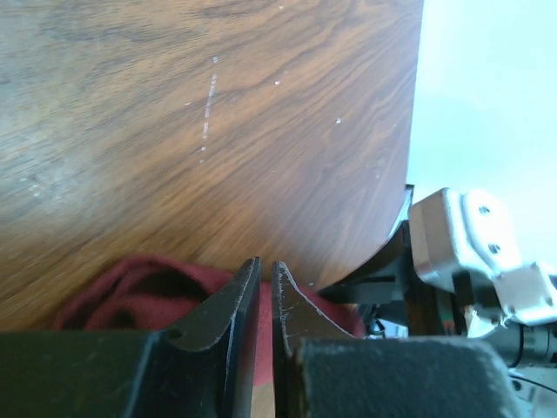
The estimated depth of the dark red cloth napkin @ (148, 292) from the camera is 13.2 cm.
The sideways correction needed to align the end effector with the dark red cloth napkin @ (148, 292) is 4.5 cm left.
